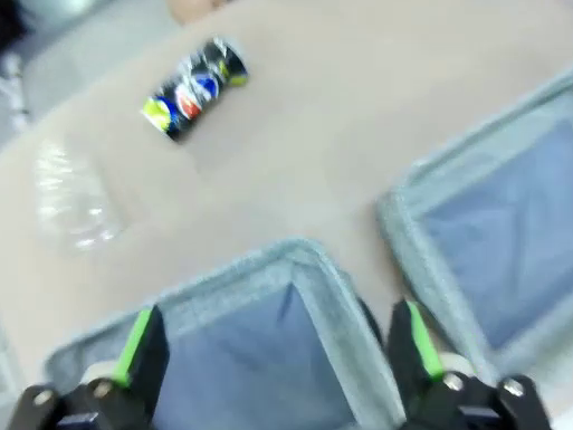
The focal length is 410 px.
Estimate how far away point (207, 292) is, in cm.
35.9
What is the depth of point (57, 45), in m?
1.603
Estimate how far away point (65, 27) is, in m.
1.614
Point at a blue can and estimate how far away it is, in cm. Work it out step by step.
Pixel: (194, 92)
Endpoints: (153, 125), (236, 52)
Size in the image = √((236 - 153)² + (125 - 52)²) = 111 px
Physical size ≈ 10.6 cm
Distance = focal length × physical size / size in the image = 410 × 10.6 / 111 = 39.2 cm
